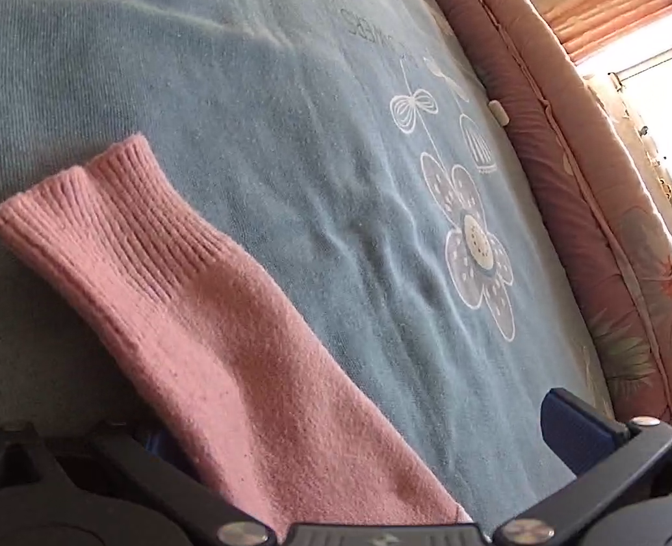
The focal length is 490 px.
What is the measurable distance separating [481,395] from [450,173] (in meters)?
0.212

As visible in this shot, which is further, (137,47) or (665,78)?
(665,78)

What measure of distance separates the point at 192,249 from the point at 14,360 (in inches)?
2.34

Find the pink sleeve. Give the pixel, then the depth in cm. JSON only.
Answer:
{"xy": [234, 346], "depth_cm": 13.7}

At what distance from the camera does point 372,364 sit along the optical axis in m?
0.214

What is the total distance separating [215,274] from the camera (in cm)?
13.7

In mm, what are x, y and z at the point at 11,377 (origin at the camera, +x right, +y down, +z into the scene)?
(-80, 25, 97)

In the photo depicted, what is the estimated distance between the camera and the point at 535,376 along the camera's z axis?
1.329 feet

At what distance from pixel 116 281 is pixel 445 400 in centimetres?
19.4

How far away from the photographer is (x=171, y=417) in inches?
4.11

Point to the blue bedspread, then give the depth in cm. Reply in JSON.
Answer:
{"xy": [260, 67], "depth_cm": 23.5}

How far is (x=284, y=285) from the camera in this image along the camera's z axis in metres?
0.189

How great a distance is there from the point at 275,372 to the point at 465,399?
0.170 m

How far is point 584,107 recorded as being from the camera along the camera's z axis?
0.762 m

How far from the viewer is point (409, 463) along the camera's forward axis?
0.172 metres

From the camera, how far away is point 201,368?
124mm

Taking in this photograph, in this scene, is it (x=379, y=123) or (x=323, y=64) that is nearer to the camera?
(x=323, y=64)

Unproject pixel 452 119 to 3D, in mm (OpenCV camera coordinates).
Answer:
(124, -168, 499)
